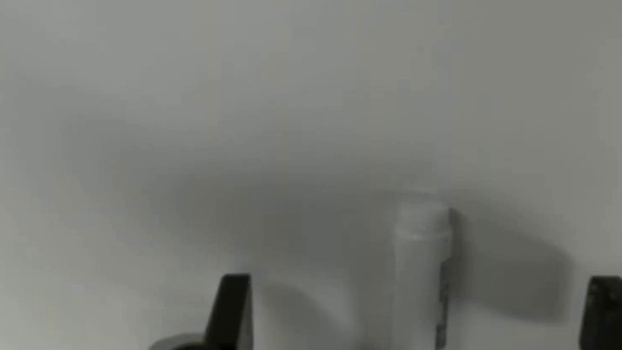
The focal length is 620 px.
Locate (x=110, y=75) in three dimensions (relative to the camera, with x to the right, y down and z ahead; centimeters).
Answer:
(-5.1, -2.5, 16.0)

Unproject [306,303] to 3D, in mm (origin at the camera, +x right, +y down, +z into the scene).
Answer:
(-1, 37, 174)

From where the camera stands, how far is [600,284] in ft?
0.492

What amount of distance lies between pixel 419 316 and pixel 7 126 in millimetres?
121

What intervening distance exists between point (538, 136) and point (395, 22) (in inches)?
1.84

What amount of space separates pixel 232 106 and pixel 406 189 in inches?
1.99

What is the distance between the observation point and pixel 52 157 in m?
0.166

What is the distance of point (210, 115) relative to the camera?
162 millimetres

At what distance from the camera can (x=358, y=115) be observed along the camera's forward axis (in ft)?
0.526

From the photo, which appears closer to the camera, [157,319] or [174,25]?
[174,25]

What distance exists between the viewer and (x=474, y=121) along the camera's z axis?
16.0 centimetres

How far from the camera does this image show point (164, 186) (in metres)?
0.167

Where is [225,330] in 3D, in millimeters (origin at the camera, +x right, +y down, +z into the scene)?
(-18, 32, 126)

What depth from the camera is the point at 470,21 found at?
154 millimetres

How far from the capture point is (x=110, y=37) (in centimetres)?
15.7

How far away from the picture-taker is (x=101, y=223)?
0.170 metres

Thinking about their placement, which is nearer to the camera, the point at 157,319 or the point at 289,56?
the point at 289,56

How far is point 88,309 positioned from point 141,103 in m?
0.063

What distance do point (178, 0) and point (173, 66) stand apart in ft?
0.052

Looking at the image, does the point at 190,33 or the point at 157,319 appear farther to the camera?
the point at 157,319
